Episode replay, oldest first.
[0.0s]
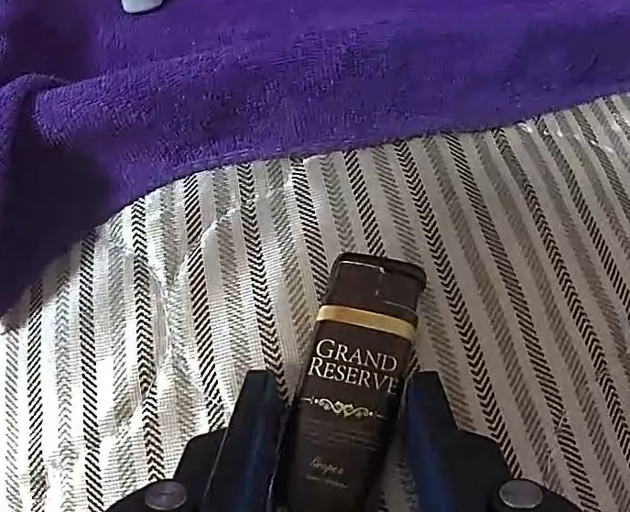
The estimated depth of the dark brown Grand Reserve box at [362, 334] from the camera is 12 cm.
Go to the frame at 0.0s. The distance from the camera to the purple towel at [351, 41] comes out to 14 cm.
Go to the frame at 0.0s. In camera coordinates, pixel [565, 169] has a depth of 16 cm.
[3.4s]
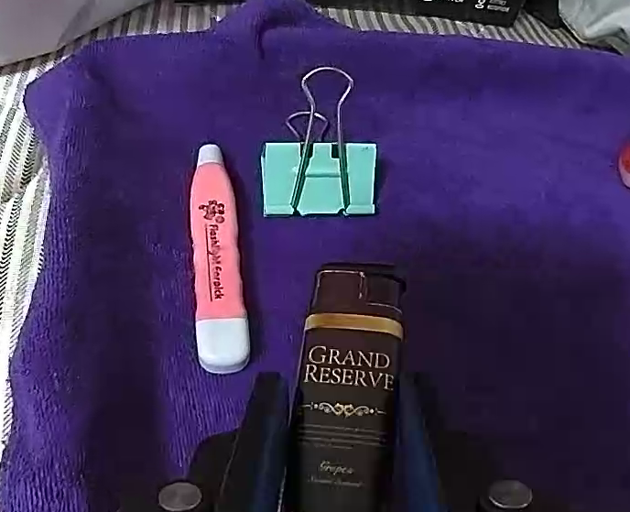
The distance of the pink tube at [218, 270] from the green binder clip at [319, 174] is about 5 cm.
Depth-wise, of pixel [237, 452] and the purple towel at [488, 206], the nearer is pixel [237, 452].
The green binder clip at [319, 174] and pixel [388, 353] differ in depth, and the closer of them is pixel [388, 353].
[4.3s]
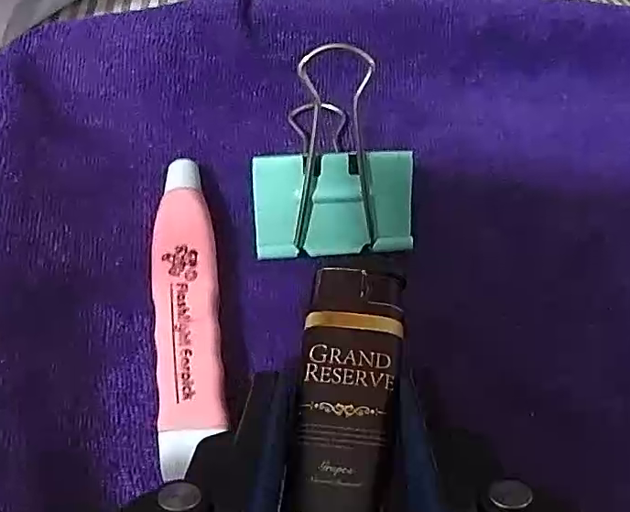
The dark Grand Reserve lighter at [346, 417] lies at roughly 12 cm from the camera.
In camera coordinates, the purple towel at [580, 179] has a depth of 17 cm.
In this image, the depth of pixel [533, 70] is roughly 18 cm.
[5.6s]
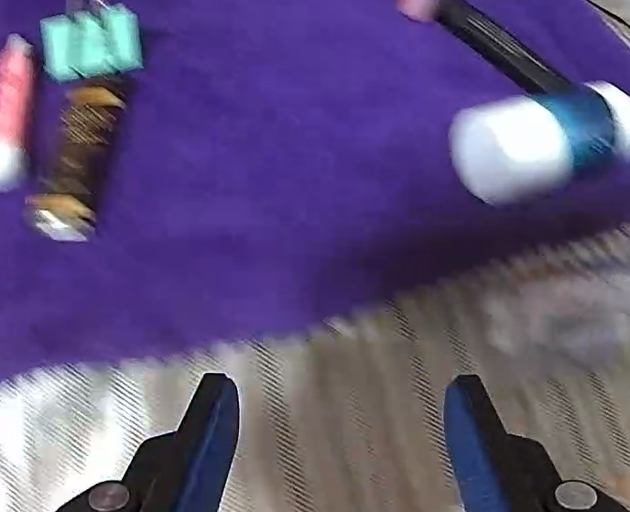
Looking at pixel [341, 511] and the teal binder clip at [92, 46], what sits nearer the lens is pixel [341, 511].
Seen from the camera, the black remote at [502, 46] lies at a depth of 25 cm.
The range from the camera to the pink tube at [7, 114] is 21 cm.
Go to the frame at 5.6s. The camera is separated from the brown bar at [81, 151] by 20 cm.
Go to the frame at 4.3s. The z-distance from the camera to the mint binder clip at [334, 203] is 14 cm.
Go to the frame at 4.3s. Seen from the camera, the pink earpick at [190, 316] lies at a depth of 13 cm.
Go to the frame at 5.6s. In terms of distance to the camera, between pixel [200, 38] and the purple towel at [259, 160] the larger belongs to pixel [200, 38].
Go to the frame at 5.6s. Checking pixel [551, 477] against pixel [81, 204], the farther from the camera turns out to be pixel [81, 204].
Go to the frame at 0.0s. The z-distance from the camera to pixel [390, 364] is 12 cm.
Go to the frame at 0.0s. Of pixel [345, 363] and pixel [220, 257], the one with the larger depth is pixel [220, 257].
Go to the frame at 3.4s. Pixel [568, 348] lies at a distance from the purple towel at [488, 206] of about 7 cm.
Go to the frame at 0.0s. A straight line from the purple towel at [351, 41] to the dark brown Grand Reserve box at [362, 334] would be 7 cm long.
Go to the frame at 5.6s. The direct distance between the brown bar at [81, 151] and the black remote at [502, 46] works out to 20 cm.
